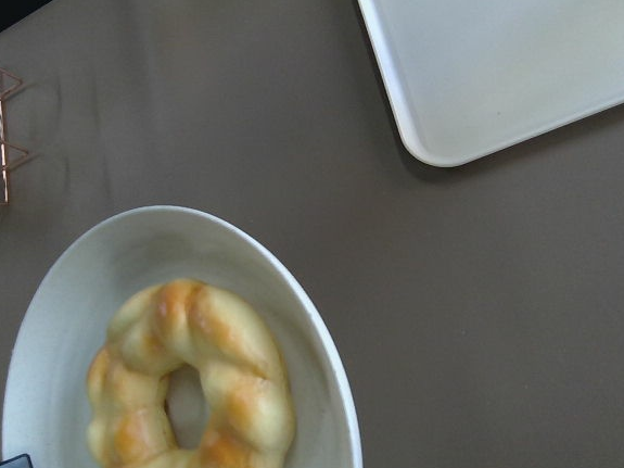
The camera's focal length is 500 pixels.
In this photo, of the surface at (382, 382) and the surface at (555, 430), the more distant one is the surface at (382, 382).
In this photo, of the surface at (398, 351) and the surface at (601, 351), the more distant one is the surface at (398, 351).
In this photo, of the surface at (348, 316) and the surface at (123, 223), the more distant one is the surface at (348, 316).
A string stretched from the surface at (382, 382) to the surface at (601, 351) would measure 13.3 centimetres.
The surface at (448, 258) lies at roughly 32.9 centimetres from the camera.
